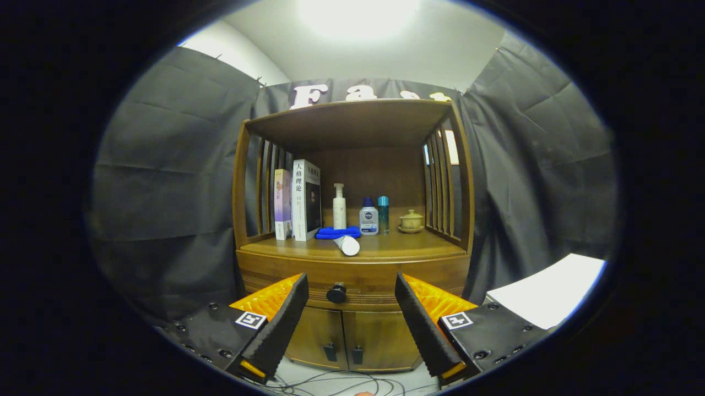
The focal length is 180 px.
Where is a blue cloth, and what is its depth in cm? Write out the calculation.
Position in the image: (326, 232)
Edges: (316, 233), (359, 231)
Span in pixels = √((359 − 316)² + (233 − 231)²) = 43 px
Real span ≈ 13.1 cm
Distance = focal length × real span ÷ span in pixels = 180 × 13.1 ÷ 43 = 54.8 cm
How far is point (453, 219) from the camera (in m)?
0.408
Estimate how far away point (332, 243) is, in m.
0.471
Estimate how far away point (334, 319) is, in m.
0.323
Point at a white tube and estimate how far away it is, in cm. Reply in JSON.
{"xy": [346, 242], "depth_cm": 35.2}
